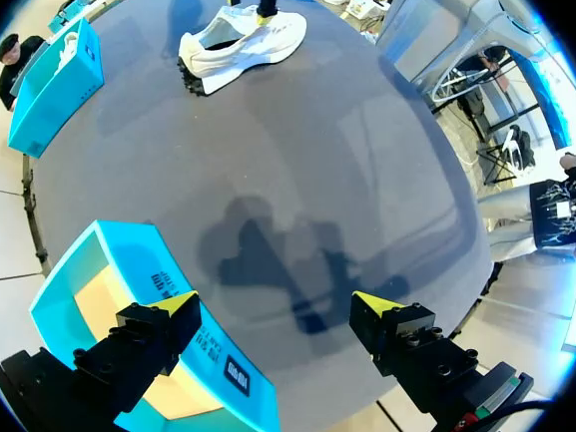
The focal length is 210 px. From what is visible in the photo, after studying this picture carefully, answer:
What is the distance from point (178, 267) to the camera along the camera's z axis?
11.47 inches

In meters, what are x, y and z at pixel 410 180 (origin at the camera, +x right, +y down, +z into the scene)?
(0.244, -0.070, 0.364)

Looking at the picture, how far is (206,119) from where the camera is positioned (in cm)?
31.8

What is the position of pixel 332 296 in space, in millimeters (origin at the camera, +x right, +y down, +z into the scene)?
(75, 133, 327)

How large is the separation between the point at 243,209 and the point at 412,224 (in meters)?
0.314

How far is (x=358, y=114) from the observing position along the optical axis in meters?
0.358

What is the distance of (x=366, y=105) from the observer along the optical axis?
36.3 cm

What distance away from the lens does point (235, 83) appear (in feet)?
1.082

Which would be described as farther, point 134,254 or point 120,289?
point 120,289

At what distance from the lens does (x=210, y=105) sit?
320 mm

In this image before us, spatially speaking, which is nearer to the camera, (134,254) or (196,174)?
(134,254)

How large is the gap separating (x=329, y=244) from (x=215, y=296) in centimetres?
20.0

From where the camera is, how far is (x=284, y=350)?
30.9 cm

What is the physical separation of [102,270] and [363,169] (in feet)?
1.684

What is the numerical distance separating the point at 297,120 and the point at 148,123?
279 mm

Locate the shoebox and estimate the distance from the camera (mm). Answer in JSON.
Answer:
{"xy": [108, 300], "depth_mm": 261}

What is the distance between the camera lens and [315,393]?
30.9 centimetres

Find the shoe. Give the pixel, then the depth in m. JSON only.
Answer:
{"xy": [243, 42], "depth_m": 0.251}
